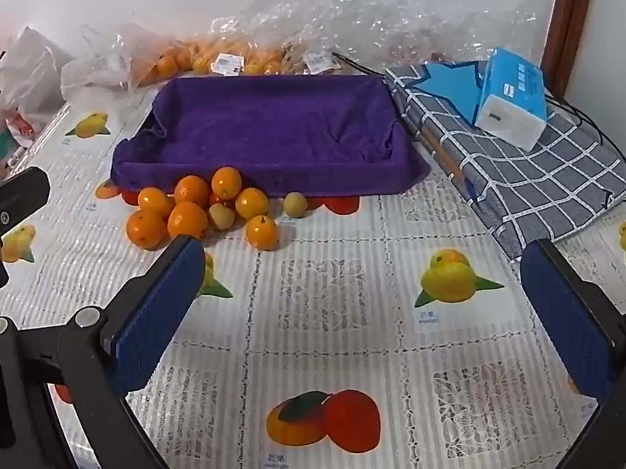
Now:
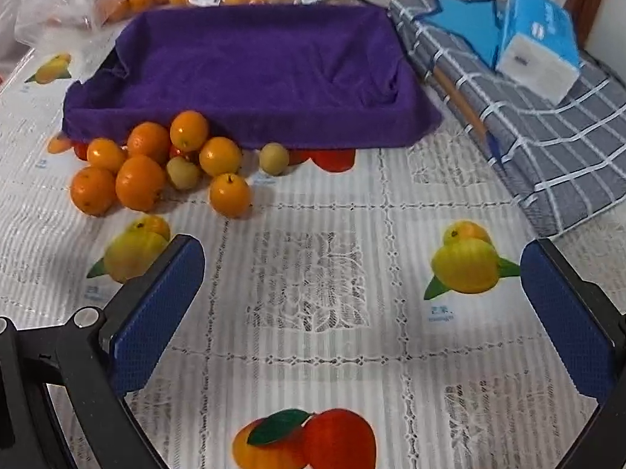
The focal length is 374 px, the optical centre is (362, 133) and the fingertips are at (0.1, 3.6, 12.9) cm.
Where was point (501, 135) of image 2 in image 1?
[475, 180]
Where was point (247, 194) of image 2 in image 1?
[275, 232]
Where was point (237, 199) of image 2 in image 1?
[268, 236]
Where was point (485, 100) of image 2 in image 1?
[463, 153]
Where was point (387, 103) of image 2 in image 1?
[384, 159]
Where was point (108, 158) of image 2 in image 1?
[157, 203]
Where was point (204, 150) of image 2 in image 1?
[239, 198]
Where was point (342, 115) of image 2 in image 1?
[348, 168]
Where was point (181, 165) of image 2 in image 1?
[220, 210]
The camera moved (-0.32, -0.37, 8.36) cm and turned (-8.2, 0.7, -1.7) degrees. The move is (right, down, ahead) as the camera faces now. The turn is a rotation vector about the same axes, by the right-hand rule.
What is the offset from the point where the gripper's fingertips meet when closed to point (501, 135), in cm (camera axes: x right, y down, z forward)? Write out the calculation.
Same point in image 1: (475, 180)
Lens distortion: small
Corrected for the turn = (475, 180) rotated by (8.2, -0.7, 1.7) degrees = (468, 129)
Disparity in x = 468 - 501 = -33 px
Pixels from centre = 468 - 362 = 106 px
Depth = (focal length * move right - pixels from centre * move ahead) / disparity = (374 * (-0.32) - 106 * 8.36) / (-33) = (-119.68 - 886.16) / (-33) = -1005.84 / (-33) = 30.5 cm
Right of the camera ~ 11.9 cm
Down from the camera ~ 0.2 cm
Offset = (right, down, depth) - fingertips = (11.9, 0.2, 30.5) - (0.1, 3.6, 12.9) = (11.8, -3.4, 17.6) cm
Between the fingers? no
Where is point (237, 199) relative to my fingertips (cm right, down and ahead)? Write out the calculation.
Same point in image 1: (268, 236)
Lens distortion: small
Corrected for the turn = (268, 236) rotated by (8.2, -0.7, 1.7) degrees = (264, 178)
Disparity in x = 264 - 237 = 27 px
Pixels from centre = 264 - 362 = -98 px
Depth = (focal length * move right - pixels from centre * move ahead) / disparity = (374 * (-0.32) - (-98) * 8.36) / 27 = (-119.68 - (-819.28)) / 27 = 699.6 / 27 = 25.9 cm
Right of the camera ~ -9.1 cm
Down from the camera ~ 4.9 cm
Offset = (right, down, depth) - fingertips = (-9.1, 4.9, 25.9) - (0.1, 3.6, 12.9) = (-9.2, 1.3, 13.0) cm
Between the fingers? no
